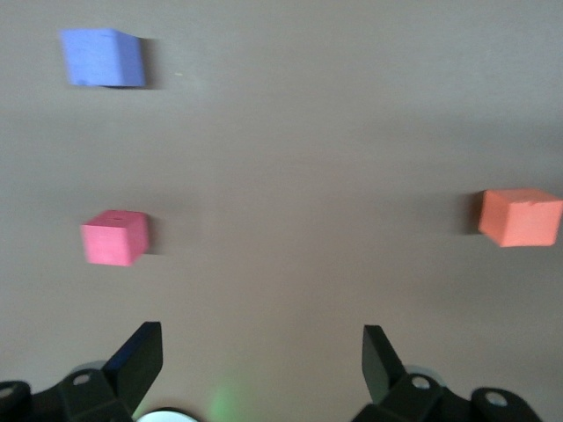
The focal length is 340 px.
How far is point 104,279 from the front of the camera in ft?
1.824

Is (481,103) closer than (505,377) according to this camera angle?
Yes

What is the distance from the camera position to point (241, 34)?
41.9cm

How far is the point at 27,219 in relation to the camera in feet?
1.730

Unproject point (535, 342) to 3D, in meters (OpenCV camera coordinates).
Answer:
(0.403, 0.205, 0.542)

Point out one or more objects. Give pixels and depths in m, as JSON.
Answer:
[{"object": "red-pink cube", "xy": [114, 237], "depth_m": 0.459}]

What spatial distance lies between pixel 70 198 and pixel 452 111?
55.3 cm

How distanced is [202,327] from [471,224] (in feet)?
1.482

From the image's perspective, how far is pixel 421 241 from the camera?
497 mm

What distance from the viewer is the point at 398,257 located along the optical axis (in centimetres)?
50.8

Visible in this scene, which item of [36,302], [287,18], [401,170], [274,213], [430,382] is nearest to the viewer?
[430,382]

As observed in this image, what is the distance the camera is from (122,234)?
456mm

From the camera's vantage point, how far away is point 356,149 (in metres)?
0.458

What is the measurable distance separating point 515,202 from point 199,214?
418mm

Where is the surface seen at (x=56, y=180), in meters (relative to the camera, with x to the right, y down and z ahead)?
(-0.338, -0.051, 0.502)

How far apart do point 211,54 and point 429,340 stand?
0.541 m

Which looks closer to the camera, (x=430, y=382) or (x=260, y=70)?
(x=430, y=382)

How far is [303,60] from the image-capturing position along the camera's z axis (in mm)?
424
